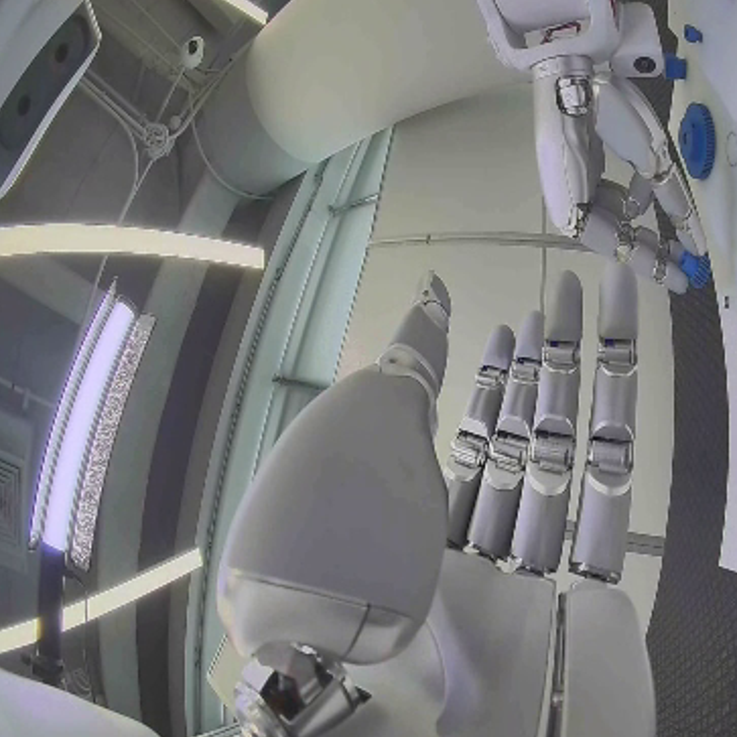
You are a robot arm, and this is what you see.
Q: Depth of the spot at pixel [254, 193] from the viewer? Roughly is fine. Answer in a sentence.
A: Its depth is about 1.9 m.
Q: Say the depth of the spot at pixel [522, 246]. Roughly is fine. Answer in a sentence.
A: It's about 1.0 m away.
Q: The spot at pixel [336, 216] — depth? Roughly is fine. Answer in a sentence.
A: The camera is 2.3 m from the spot at pixel [336, 216].
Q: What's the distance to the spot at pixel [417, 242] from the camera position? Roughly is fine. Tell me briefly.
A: Depth: 1.3 m.
